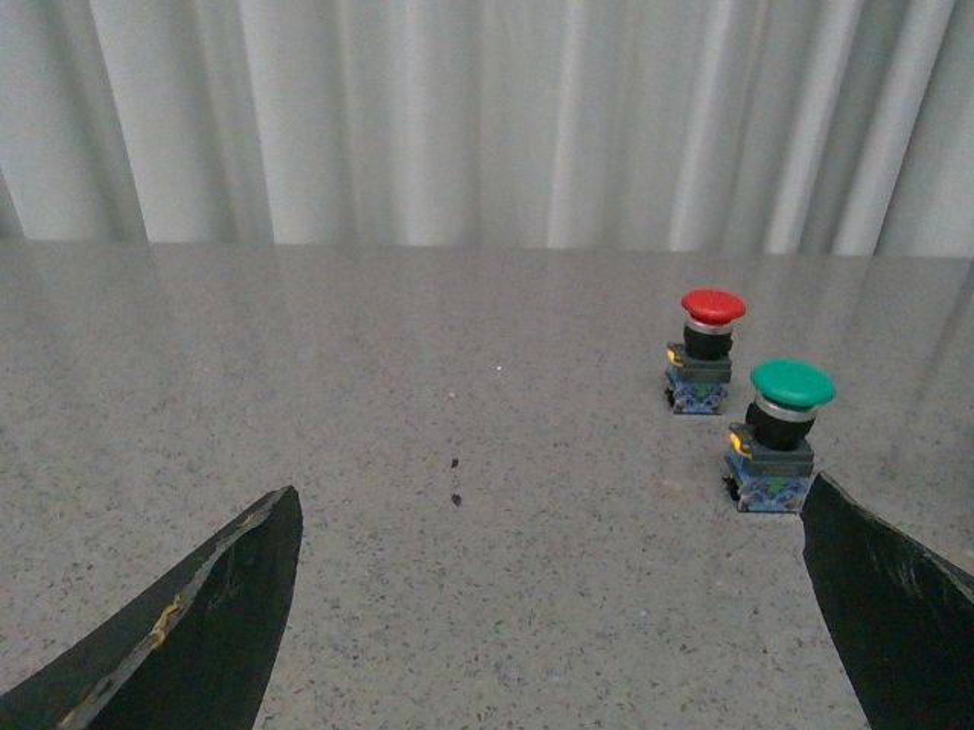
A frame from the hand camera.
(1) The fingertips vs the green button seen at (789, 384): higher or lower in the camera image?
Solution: Lower.
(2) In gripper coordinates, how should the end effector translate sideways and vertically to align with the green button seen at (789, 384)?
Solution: 5.4 in right, then 3.2 in down.
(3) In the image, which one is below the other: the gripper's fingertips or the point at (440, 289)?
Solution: The gripper's fingertips.
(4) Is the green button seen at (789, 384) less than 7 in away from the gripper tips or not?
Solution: Nope.
